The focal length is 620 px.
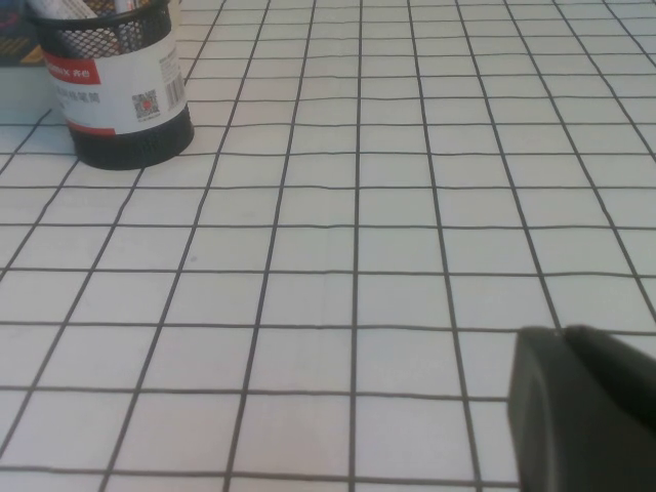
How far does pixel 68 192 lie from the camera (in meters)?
0.404

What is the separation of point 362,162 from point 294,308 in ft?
0.457

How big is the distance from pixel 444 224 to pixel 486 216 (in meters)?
0.026

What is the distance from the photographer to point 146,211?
38.3 centimetres

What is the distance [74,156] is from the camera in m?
0.438

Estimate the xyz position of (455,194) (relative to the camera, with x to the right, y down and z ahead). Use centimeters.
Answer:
(8.3, -3.6, 38.1)

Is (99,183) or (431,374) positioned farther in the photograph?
(99,183)

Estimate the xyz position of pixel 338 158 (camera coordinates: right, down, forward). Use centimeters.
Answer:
(1.3, -6.4, 41.9)

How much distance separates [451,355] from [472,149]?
0.182 metres

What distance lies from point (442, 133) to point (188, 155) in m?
0.178

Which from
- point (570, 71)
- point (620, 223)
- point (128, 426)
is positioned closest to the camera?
point (128, 426)

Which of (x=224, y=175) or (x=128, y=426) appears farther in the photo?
(x=224, y=175)

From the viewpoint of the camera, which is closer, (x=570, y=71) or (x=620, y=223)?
(x=620, y=223)

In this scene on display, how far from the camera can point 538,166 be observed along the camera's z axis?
0.399 metres

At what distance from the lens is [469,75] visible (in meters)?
0.503

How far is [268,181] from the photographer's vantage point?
402 mm

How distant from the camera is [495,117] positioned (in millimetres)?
449

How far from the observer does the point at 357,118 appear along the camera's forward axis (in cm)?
45.9

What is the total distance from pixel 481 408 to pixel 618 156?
22.7 centimetres

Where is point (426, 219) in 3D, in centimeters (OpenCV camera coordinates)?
(6.3, -2.0, 36.4)

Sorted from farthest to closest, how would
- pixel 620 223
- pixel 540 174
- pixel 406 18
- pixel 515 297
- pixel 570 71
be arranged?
pixel 406 18 > pixel 570 71 > pixel 540 174 > pixel 620 223 > pixel 515 297

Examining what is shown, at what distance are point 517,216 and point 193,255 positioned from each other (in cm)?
18.8

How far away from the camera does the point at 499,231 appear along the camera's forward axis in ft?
1.156
